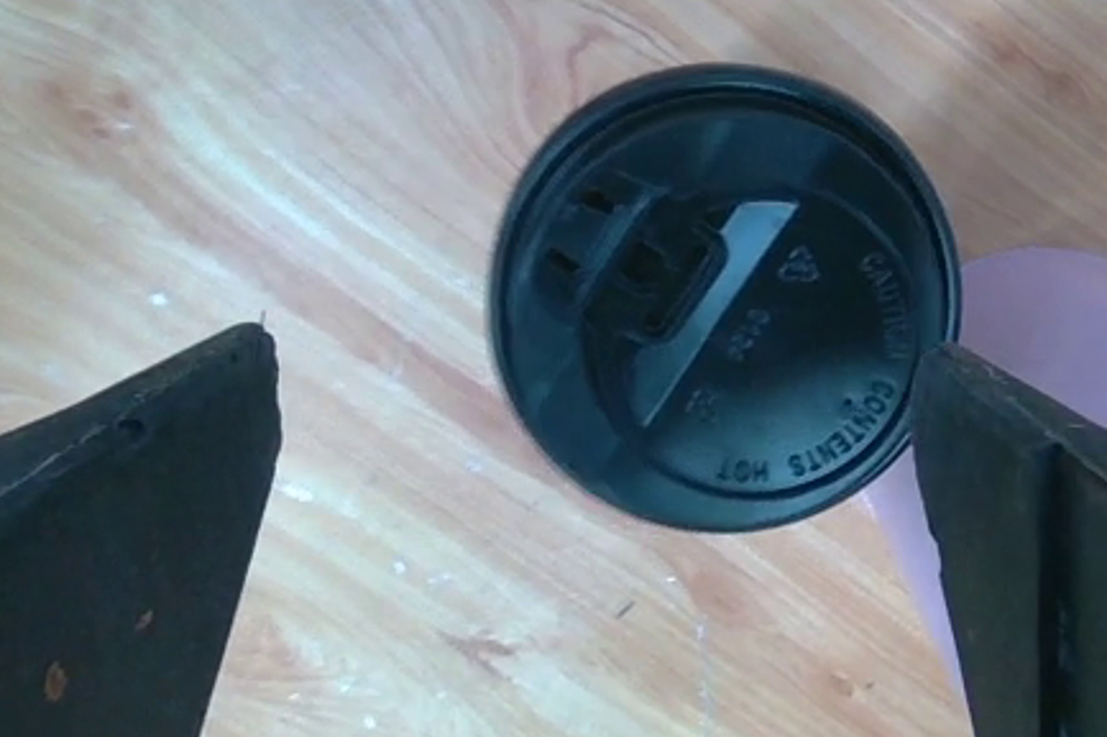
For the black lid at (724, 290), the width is 0.084 meters.
